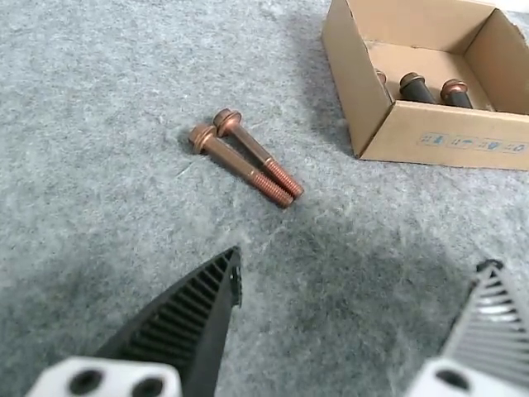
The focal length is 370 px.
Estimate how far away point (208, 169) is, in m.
0.234
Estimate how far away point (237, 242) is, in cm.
20.8
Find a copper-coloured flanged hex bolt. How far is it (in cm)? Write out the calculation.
Position in the image: (202, 136)
Edge pixels: (193, 129), (273, 201)
Apparent span = √((273 − 193)² + (201 − 129)²) = 108 px
Actual span ≈ 6.7 cm
Distance = focal length × actual span ÷ apparent span = 370 × 6.7 ÷ 108 = 23.0 cm
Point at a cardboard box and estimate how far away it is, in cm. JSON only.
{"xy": [443, 40], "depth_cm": 36.4}
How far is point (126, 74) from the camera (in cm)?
27.0
